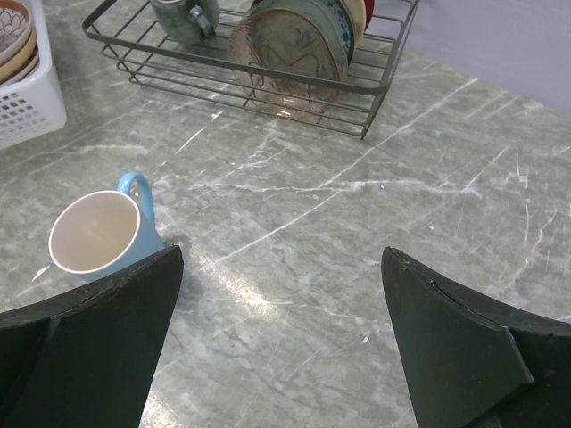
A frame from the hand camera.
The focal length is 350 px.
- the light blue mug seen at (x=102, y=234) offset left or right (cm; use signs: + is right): -19
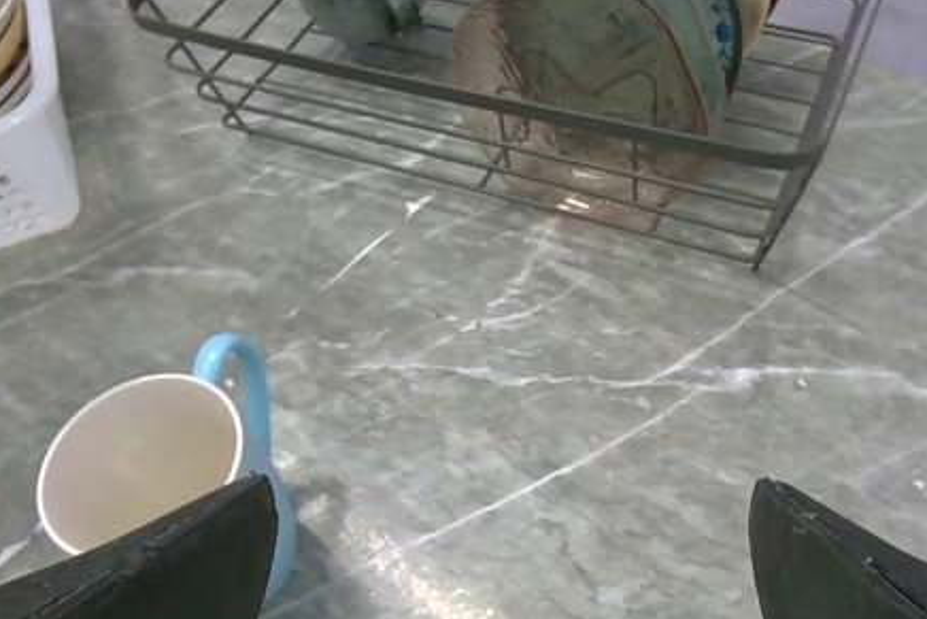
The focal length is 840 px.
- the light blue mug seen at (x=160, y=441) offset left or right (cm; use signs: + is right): -16
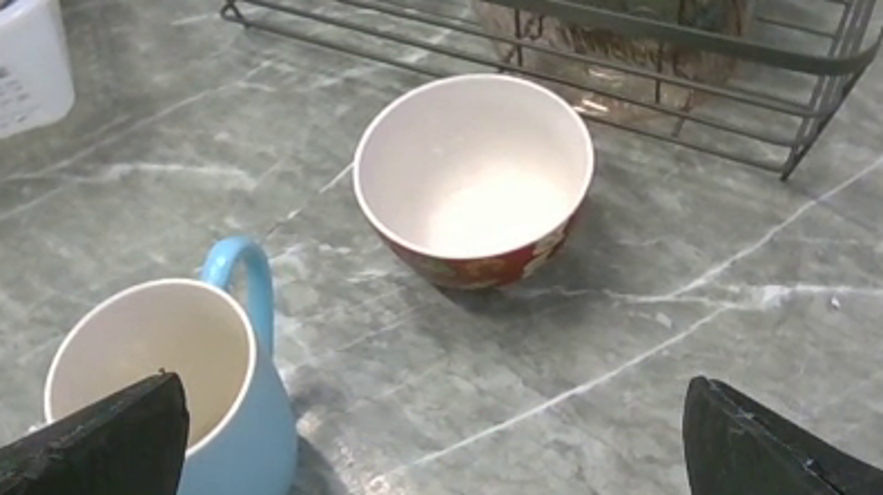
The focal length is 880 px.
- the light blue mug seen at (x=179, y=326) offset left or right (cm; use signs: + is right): -11
